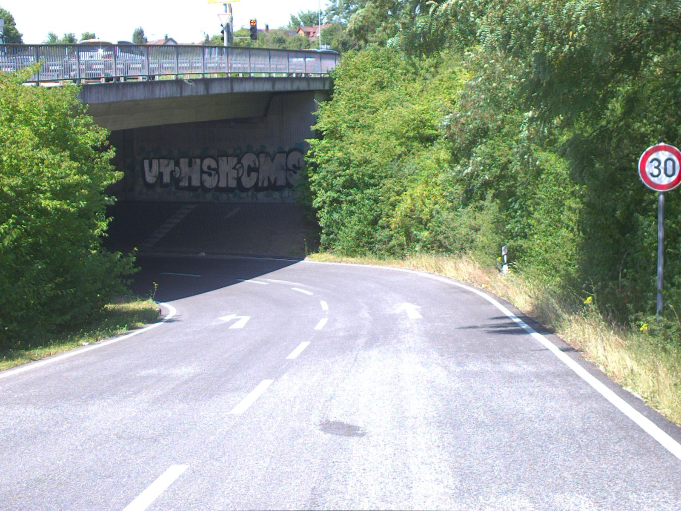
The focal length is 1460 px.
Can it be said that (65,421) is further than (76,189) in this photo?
No

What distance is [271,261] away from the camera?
51.1m

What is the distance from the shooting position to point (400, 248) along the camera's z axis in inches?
1901

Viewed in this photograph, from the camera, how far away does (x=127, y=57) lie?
127 feet

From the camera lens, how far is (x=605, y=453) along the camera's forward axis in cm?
1007

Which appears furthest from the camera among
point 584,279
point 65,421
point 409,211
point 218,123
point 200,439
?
point 218,123

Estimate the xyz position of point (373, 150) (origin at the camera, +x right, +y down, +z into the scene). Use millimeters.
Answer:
(1115, -3545, 49745)

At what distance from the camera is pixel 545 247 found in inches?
1279

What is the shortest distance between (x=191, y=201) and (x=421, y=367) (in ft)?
151

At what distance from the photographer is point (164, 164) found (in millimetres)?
64688

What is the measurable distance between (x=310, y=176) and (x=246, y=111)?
436cm

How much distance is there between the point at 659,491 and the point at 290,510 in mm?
2204

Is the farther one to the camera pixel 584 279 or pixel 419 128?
pixel 419 128

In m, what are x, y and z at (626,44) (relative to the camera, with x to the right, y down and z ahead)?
(3.53, -2.59, 18.02)

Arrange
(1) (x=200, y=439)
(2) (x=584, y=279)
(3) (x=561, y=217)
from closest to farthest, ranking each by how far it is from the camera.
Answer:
1. (1) (x=200, y=439)
2. (2) (x=584, y=279)
3. (3) (x=561, y=217)

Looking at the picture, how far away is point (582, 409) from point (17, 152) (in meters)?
13.4

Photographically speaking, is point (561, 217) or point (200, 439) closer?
point (200, 439)

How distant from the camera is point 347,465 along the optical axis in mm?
9880

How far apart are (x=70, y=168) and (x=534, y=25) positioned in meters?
10.1

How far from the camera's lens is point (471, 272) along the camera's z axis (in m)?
38.8

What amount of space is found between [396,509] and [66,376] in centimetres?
968

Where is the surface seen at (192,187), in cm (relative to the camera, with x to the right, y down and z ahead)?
(-650, -296, 6389)

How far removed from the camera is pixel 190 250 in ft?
188
